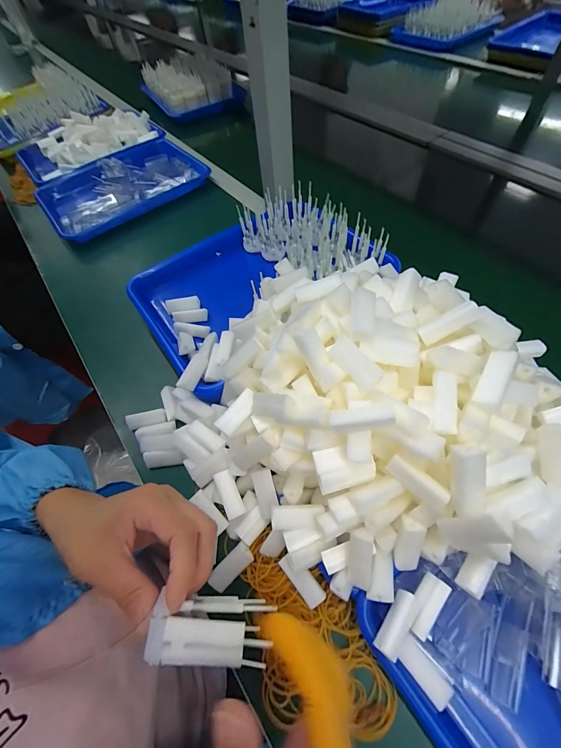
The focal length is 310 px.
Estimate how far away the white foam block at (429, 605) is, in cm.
25.4
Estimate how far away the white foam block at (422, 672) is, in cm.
24.4
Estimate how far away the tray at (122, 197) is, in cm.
70.1
